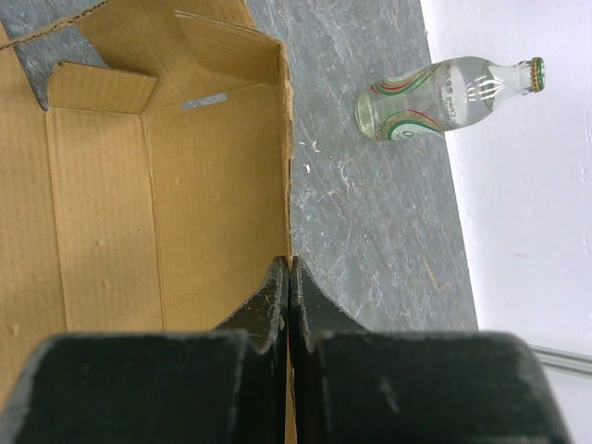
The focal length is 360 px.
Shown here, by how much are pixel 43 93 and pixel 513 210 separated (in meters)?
0.652

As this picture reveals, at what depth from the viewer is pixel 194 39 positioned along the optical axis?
14.7 centimetres

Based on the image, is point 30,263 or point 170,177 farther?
point 170,177

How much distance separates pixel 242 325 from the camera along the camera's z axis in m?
0.082

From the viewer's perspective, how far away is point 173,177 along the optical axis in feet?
0.671

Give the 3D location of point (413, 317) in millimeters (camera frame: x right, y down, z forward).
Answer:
(165, 131, 497)

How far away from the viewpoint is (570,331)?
2.097ft

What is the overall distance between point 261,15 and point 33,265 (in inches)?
9.65

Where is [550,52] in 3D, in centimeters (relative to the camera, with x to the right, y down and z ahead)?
(34.3, -22.8, 47.8)

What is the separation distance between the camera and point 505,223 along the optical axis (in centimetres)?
62.1

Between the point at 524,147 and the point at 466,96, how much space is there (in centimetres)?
30.9

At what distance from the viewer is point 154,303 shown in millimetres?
212

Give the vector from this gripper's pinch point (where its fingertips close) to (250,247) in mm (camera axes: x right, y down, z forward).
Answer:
(-20, -6, 32)

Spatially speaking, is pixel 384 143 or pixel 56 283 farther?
pixel 384 143

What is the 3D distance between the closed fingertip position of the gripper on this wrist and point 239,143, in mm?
70

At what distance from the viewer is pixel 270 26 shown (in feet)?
0.986

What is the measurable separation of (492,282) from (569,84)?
36.5 centimetres

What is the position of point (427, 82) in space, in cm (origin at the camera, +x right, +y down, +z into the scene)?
(12.2, -12.8, 32.9)

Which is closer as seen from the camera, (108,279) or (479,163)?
(108,279)

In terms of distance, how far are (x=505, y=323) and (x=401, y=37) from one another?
0.575 metres

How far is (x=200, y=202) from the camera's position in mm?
197

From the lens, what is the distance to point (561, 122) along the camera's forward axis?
506 mm

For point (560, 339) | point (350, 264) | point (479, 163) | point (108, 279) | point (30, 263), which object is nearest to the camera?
point (30, 263)

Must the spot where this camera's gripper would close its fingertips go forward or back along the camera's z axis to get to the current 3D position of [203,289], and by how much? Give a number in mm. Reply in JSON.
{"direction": "forward", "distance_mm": 49}

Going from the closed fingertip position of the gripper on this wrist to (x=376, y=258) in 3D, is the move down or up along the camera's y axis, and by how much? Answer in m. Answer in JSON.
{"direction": "down", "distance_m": 0.024}

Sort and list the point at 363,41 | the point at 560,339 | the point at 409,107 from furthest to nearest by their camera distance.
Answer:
the point at 560,339, the point at 363,41, the point at 409,107

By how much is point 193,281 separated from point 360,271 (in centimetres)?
23.6
